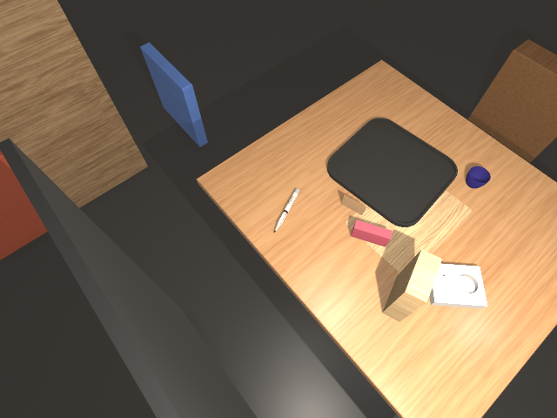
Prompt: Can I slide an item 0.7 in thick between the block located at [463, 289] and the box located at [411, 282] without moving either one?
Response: yep

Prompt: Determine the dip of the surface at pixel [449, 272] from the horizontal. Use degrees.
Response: 0

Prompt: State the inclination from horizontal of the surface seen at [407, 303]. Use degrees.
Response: 90

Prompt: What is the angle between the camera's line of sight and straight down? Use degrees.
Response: 29

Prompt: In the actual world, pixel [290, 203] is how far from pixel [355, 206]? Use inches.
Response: 6.7

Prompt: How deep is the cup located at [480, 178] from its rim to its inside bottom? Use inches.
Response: 1.5

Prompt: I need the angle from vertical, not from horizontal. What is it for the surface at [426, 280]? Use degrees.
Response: 90

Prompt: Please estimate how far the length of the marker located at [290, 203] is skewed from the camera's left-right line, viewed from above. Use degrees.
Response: 64

